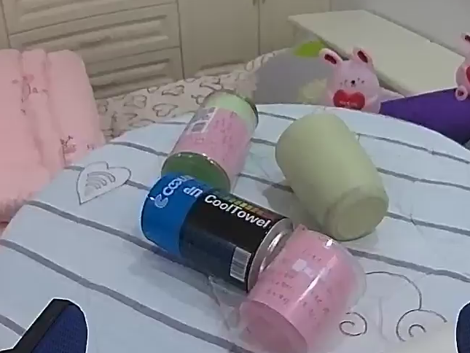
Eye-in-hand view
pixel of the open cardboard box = No open cardboard box in this image.
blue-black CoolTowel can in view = Yes.
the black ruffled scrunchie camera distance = Black ruffled scrunchie not found.
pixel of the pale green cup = <333, 175>
